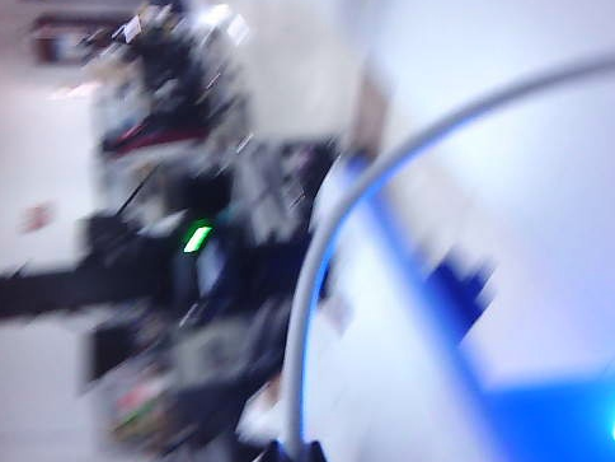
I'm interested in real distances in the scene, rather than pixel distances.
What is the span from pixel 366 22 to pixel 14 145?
3.159m

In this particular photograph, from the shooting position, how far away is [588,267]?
0.221 metres

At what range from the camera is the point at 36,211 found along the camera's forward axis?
118.67 inches

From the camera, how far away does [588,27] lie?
209 millimetres

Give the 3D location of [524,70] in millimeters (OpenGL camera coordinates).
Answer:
(95, 70, -247)

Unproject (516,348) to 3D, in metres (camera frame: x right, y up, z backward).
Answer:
(0.101, -0.056, -0.273)

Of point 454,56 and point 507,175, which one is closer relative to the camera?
point 507,175

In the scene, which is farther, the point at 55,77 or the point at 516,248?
the point at 55,77

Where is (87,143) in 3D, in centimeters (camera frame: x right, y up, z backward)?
(-117.1, 46.8, -318.2)

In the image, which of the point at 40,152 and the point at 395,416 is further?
the point at 40,152

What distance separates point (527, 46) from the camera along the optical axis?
244 mm

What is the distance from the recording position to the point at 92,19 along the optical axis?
334.2 centimetres

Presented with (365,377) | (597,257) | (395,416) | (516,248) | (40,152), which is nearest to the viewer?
(597,257)

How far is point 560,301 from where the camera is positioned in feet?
0.784

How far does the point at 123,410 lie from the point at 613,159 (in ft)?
7.730

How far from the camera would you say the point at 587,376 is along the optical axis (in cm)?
22.8

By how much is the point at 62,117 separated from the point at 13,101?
0.269 meters

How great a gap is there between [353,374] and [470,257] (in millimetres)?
192

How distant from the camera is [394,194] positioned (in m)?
0.394

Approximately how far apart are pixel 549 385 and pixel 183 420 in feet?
5.093

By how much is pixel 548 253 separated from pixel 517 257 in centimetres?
2.2

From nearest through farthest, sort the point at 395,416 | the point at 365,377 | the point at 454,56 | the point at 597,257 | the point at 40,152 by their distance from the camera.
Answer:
the point at 597,257
the point at 454,56
the point at 395,416
the point at 365,377
the point at 40,152

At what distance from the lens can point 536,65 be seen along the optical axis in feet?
0.785
